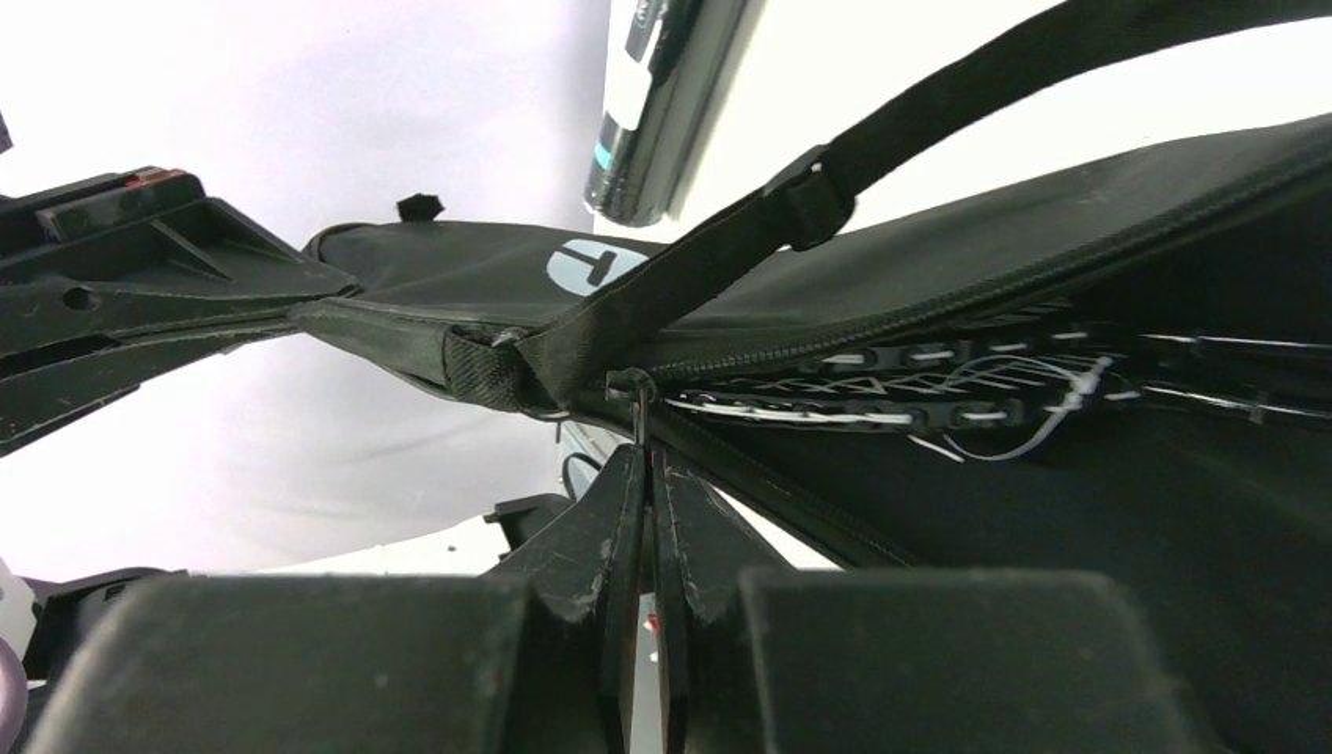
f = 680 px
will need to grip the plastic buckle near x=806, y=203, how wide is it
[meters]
0.013 m

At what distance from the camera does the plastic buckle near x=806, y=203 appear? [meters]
0.122 m

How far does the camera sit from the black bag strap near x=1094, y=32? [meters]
0.100 m

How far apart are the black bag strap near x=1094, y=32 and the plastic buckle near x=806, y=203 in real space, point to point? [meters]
0.048 m

